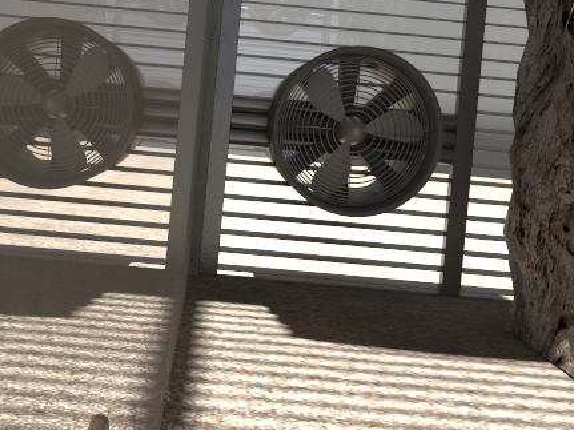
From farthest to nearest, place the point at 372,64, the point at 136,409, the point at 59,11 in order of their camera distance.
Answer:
the point at 372,64 → the point at 136,409 → the point at 59,11

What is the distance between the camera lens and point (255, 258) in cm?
1257

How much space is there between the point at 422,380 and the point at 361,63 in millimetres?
4077

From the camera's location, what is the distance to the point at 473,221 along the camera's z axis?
499 inches

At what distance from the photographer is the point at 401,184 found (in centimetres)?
1147

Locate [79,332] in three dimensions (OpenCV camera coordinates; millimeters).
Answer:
(-256, 144, 1460)

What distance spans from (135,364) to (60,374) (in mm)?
1575

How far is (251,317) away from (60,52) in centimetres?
902

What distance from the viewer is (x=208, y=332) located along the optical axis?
30.0 feet

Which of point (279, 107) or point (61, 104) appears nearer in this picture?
point (61, 104)

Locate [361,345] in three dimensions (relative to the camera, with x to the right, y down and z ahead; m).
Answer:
(0.57, 1.00, 9.24)

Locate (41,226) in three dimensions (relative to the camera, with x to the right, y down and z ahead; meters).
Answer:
(-0.22, 0.01, 1.04)

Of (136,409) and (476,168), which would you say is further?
(476,168)

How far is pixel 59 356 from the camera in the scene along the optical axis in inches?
50.1

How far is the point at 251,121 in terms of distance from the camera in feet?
40.4

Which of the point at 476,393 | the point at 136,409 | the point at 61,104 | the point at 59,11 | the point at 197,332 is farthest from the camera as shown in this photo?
the point at 197,332

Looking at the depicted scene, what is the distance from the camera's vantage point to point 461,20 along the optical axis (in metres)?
12.4

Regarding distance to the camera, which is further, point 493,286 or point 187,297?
point 493,286

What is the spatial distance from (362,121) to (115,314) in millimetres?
10123

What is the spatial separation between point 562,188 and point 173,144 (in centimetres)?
586

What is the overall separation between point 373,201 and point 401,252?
135cm

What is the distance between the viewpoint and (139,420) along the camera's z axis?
133 inches

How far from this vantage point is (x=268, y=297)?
11.2 metres
